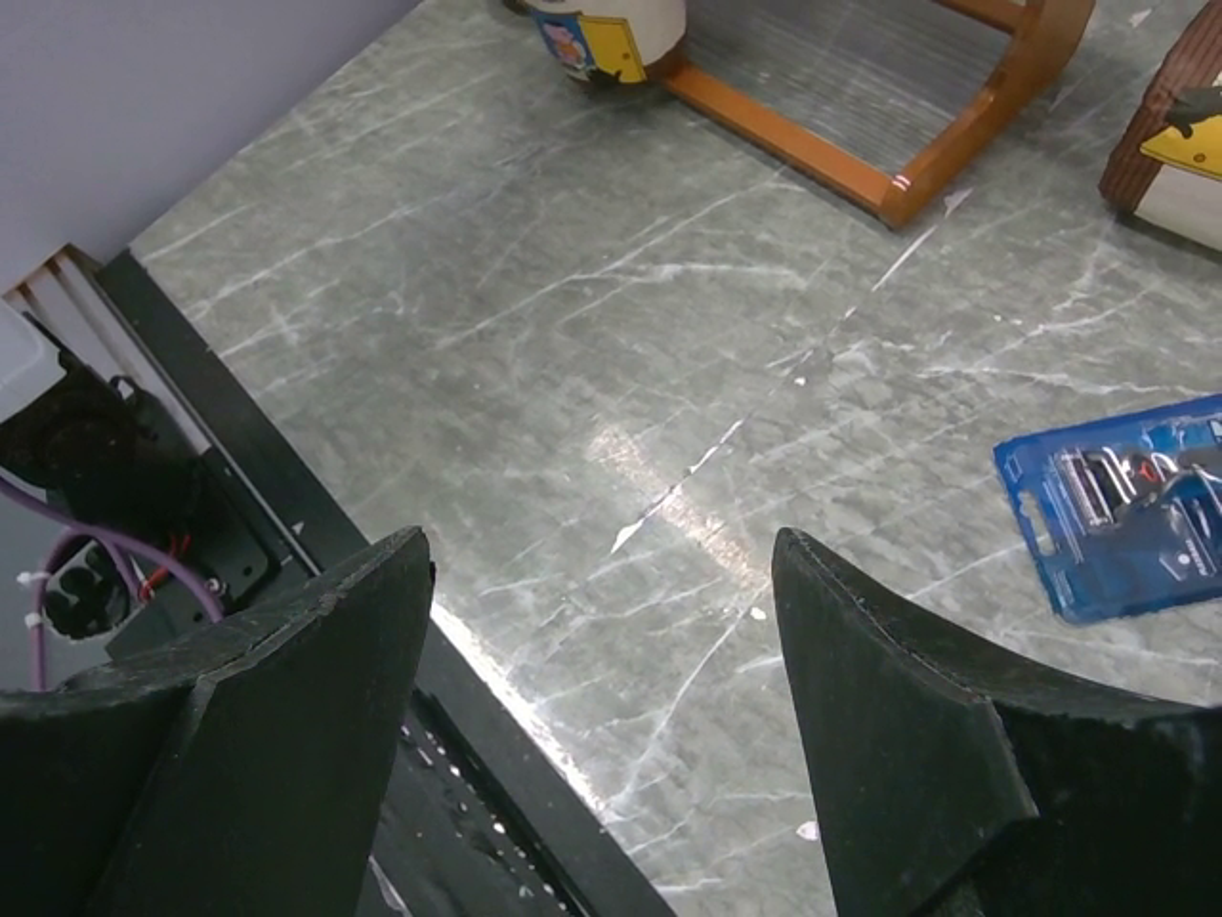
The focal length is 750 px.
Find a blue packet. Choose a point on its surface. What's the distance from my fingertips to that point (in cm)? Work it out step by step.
Where the fingertips would meet: at (598, 548), depth ~ 14.9 cm
Blue packet: at (1117, 495), depth ~ 37.8 cm
Forward = object depth - fingertip depth = 37.8 - 14.9 = 22.9 cm
Right of the fingertips ~ 25.6 cm
Down from the fingertips ~ 0.3 cm
Distance = sqrt(forward**2 + right**2 + down**2) = sqrt(22.9**2 + 25.6**2 + 0.3**2) = 34.3 cm
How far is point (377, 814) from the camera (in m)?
0.116
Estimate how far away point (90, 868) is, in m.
0.061
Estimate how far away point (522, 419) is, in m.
0.482
